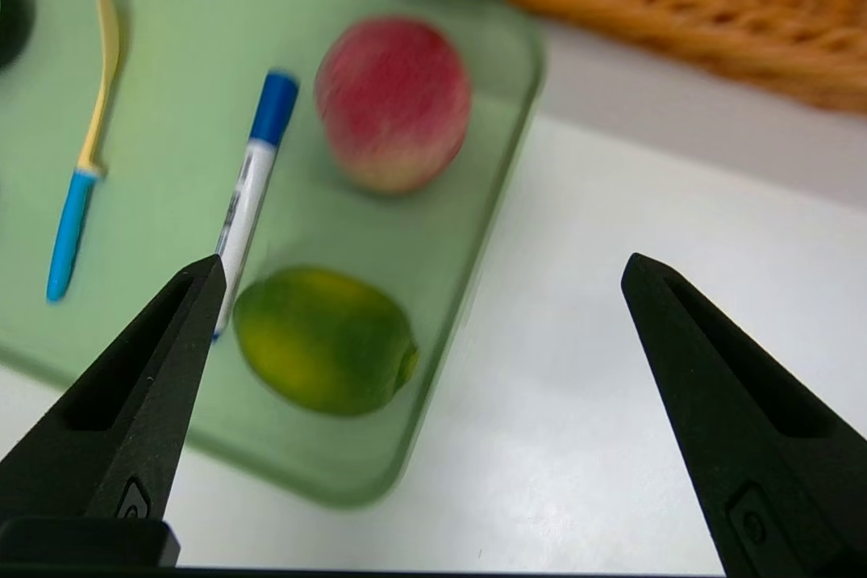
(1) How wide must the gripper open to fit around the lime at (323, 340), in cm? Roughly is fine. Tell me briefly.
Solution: Roughly 8 cm.
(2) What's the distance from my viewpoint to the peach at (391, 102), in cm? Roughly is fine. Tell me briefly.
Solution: Roughly 21 cm from the viewpoint.
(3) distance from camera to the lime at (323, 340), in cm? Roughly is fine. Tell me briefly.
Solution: 22 cm.
